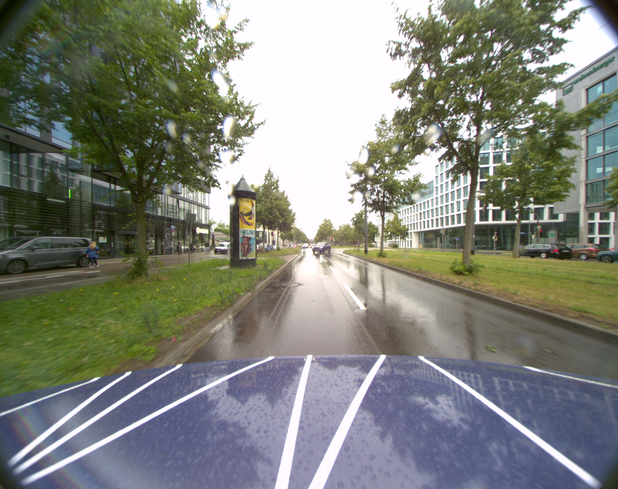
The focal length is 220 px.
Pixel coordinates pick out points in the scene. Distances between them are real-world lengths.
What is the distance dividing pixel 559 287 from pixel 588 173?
142 feet

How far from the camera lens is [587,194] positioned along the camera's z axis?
32.0 m

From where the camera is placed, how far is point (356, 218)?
2718 cm

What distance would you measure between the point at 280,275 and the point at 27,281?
36.8 ft

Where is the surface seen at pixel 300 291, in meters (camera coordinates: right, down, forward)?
(-0.32, 1.49, 7.22)

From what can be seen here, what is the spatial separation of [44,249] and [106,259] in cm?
927

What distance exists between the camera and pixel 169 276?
9.56m

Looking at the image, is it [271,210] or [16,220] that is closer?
[16,220]

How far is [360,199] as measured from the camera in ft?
58.9

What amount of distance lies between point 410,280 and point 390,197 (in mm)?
10626

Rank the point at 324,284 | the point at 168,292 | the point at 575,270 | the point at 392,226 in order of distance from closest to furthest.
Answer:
1. the point at 168,292
2. the point at 324,284
3. the point at 575,270
4. the point at 392,226

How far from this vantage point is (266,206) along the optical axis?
969 inches

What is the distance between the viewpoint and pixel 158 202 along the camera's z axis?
7846 millimetres

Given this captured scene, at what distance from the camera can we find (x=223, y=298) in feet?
18.3

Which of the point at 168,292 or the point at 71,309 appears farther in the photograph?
the point at 168,292

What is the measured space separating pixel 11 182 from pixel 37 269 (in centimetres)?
770

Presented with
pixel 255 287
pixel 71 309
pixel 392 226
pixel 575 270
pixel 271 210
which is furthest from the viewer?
pixel 392 226

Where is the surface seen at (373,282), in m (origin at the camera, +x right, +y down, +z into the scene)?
(2.51, 1.42, 8.62)

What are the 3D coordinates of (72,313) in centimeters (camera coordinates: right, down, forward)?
(-526, 146, 479)

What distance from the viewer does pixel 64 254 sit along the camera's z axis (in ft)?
41.2

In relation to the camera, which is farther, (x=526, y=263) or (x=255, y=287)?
(x=526, y=263)

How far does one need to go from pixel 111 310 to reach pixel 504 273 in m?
14.0

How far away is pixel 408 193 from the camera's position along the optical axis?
15164 mm
